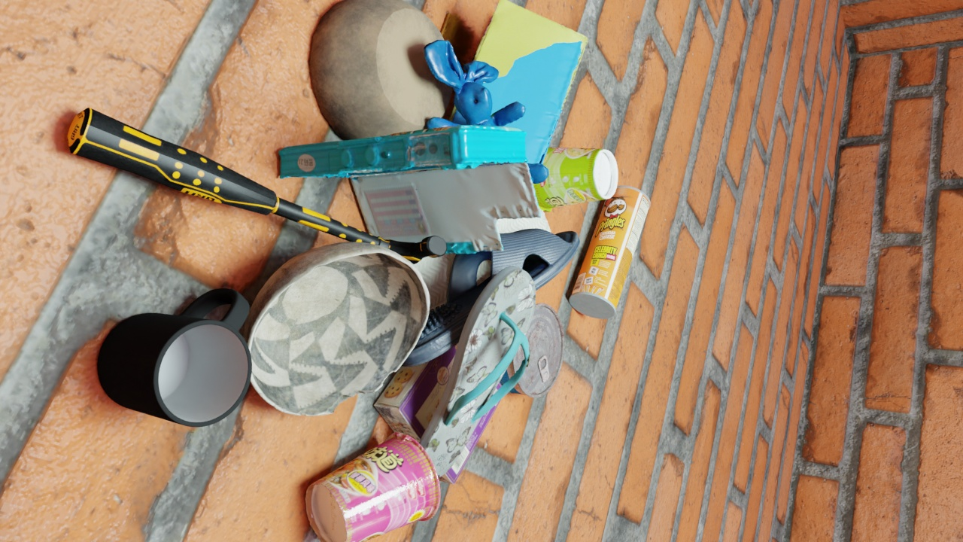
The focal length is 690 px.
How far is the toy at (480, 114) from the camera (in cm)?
72.8
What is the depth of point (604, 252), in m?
1.087
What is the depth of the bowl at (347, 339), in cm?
64.1
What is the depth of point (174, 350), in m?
0.500
